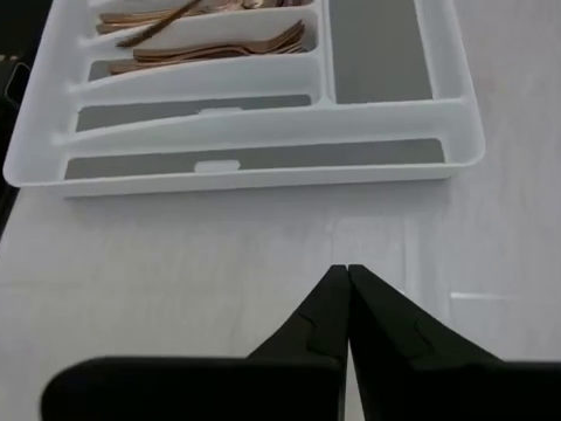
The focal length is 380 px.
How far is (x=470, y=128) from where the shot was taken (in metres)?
0.299

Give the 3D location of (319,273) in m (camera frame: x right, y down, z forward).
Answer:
(0.033, 0.051, 0.309)

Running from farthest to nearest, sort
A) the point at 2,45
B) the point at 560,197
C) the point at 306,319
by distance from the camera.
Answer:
the point at 2,45 → the point at 560,197 → the point at 306,319

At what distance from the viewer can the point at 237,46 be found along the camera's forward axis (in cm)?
38.8

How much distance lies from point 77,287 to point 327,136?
0.825ft

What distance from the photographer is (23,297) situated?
332mm

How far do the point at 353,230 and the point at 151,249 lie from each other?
17.4 cm

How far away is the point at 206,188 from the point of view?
335 millimetres

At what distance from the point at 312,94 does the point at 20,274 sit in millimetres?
305

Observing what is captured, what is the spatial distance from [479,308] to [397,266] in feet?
0.229

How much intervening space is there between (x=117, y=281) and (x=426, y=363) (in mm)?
318

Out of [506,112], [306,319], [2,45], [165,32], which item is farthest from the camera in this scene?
[2,45]

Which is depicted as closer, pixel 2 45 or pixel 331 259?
pixel 331 259

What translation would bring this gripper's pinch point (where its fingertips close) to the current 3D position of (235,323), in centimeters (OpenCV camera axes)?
(-5.4, 7.0, 19.4)

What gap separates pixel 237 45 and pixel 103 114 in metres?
0.151

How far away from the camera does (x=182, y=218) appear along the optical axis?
1.126 ft

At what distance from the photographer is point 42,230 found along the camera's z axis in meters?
0.355

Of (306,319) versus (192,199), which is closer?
(306,319)

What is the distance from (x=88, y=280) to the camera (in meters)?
0.331

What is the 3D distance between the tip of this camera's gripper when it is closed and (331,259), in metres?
0.207

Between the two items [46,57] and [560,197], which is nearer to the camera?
[560,197]

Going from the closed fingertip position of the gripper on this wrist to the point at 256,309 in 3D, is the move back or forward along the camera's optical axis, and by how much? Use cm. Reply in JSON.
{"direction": "forward", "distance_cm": 19.6}

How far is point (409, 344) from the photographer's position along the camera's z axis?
61mm

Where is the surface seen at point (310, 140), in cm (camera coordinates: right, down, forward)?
(2.8, -6.4, 35.1)

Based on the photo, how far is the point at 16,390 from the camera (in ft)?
0.994

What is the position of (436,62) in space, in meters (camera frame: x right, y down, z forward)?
(0.154, -0.146, 0.362)

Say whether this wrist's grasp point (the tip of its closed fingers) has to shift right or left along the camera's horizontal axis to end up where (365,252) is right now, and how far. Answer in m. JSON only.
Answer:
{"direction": "right", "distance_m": 0.052}
